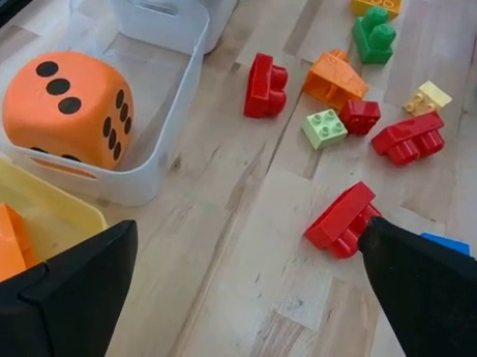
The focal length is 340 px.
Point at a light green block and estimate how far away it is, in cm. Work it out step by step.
Pixel: (324, 129)
Edges: (307, 135), (341, 122)
Size in the image = √((341 - 307)² + (135 - 122)²) = 36 px
Actual size ≈ 3.6 cm
Distance from the camera = focal length × actual size / size in the image = 340 × 3.6 / 36 = 34.0 cm
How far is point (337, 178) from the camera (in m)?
0.334
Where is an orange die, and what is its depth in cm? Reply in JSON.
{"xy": [68, 109], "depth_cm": 24.8}
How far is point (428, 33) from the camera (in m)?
0.447
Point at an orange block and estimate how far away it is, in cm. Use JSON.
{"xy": [333, 84], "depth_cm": 35.3}
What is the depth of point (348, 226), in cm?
27.9
